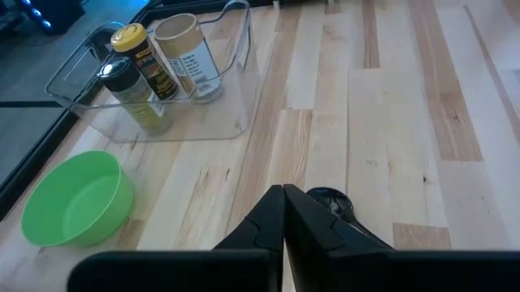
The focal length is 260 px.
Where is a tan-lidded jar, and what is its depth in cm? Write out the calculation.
Location: (179, 36)
Opposite edges: (172, 68), (209, 49)
Span in the image = √((209 - 172)² + (68 - 49)²) = 42 px
True span ≈ 5.4 cm
Depth = focal length · true span / span in the image = 260 · 5.4 / 42 = 33.4 cm
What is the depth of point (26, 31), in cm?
317.5
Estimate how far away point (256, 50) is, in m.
0.46
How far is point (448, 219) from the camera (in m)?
0.24
